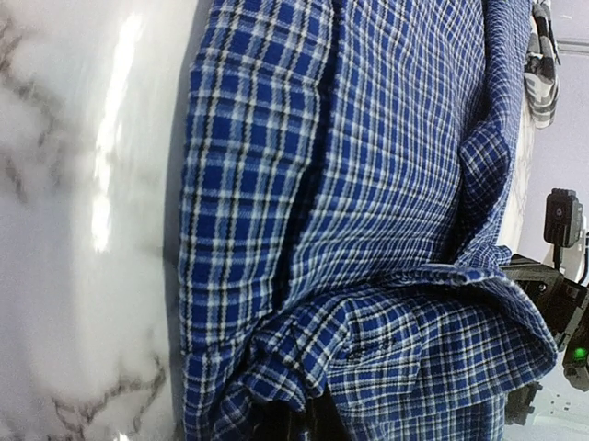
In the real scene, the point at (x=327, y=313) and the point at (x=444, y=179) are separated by 9 centimeters, point to point.
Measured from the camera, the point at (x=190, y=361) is 7 centimeters away.
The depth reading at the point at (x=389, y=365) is 10 centimeters.
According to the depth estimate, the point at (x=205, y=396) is 7 centimeters from the camera.
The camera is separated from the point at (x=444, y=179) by 13 centimeters.
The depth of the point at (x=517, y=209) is 44 centimeters.
